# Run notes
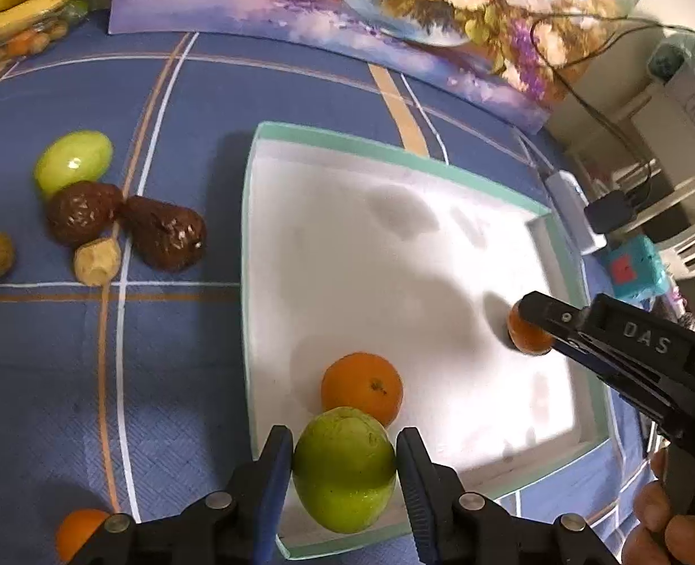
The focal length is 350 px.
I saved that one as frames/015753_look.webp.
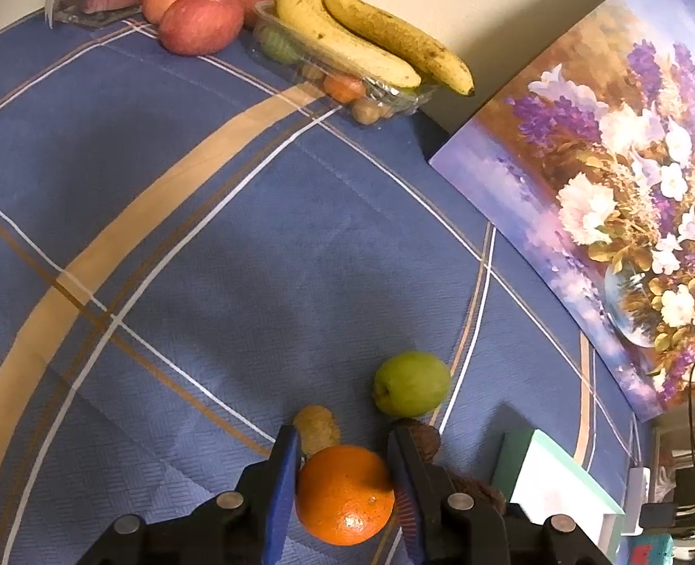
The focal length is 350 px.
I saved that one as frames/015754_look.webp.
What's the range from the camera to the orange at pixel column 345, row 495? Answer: 9.0 cm
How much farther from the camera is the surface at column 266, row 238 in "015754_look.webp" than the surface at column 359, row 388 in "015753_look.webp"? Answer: 6.1 cm
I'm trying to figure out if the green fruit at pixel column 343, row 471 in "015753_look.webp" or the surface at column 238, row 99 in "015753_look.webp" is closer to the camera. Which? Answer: the green fruit at pixel column 343, row 471 in "015753_look.webp"
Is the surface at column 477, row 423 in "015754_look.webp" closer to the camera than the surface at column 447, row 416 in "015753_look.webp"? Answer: no
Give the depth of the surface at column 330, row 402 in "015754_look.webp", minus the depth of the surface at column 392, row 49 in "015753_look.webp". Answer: -15.3 cm
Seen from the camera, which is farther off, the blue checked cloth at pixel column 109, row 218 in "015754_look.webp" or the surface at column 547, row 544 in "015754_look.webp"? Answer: the blue checked cloth at pixel column 109, row 218 in "015754_look.webp"
